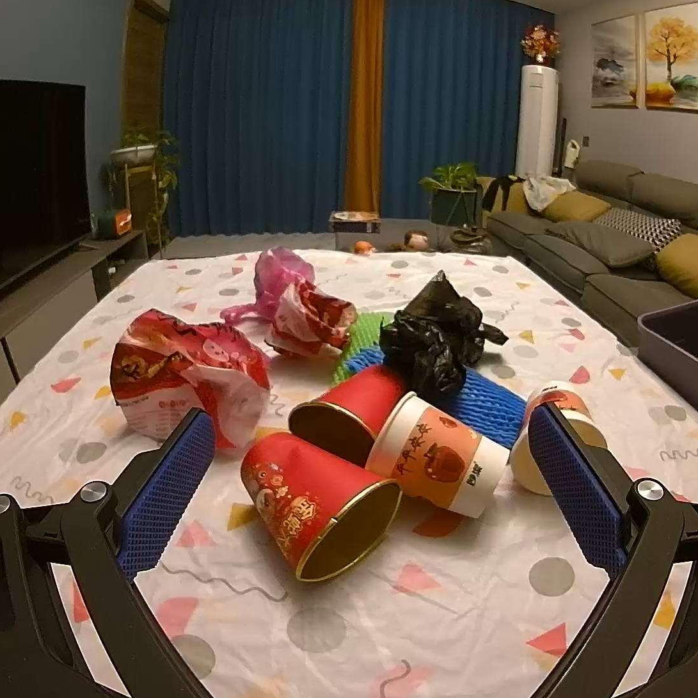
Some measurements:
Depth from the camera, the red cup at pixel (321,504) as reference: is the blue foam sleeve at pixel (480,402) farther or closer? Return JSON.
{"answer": "farther"}

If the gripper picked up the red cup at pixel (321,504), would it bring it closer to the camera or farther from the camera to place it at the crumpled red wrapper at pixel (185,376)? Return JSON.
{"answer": "farther"}

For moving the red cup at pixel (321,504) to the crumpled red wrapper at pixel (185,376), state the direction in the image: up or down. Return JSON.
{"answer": "up"}

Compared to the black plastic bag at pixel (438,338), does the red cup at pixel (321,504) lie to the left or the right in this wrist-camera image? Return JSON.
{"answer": "left"}

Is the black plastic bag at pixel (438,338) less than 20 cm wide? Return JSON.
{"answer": true}

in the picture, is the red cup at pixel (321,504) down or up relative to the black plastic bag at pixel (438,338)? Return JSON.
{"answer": "down"}

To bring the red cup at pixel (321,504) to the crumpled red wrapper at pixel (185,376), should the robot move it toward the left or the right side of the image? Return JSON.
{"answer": "left"}

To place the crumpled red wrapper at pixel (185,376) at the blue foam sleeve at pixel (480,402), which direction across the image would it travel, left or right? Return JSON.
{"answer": "right"}

